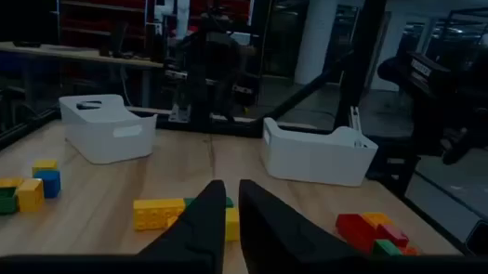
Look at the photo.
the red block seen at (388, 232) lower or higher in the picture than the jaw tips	Lower.
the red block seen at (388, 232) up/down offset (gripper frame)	6.9 inches down.
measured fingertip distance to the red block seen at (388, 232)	13.9 inches.
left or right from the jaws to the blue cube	Left.
